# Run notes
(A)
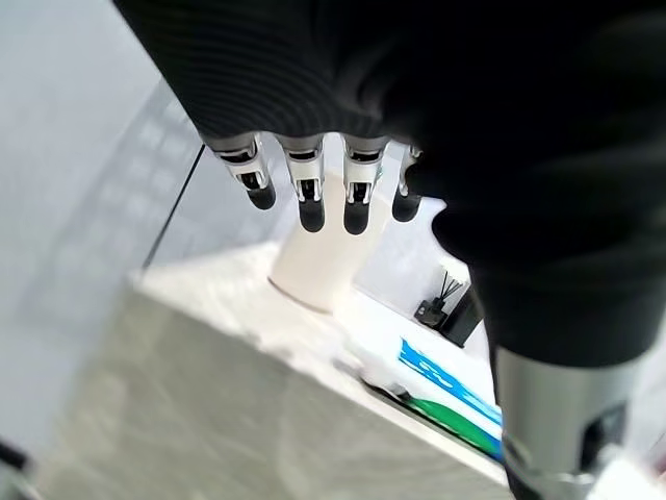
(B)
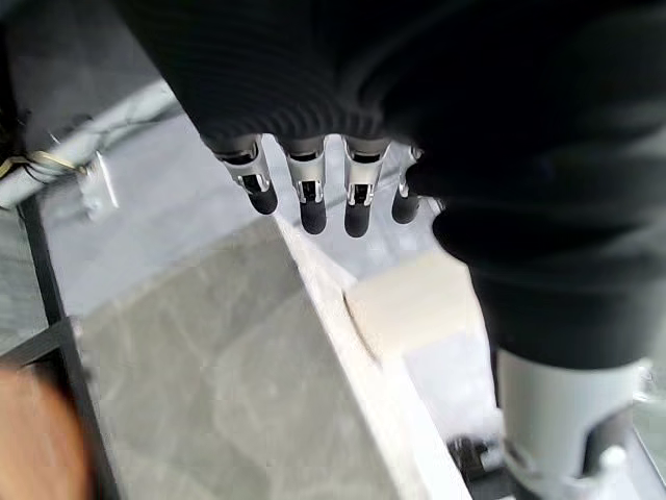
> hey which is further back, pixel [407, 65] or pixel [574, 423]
Pixel [574, 423] is more distant.
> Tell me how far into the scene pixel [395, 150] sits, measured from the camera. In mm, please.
The camera is 671 millimeters from pixel [395, 150].
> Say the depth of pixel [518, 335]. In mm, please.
Around 70 millimeters.
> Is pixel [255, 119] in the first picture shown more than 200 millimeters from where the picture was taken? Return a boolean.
false
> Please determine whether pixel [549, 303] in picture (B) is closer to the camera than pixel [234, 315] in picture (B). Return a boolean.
true
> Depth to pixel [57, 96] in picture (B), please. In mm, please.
About 842 millimeters.
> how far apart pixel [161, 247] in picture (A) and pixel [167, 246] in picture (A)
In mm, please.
~10 millimeters
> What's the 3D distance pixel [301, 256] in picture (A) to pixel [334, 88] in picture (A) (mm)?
Roughly 289 millimeters.
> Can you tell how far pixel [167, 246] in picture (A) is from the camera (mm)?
Pixel [167, 246] in picture (A) sits about 624 millimeters away.
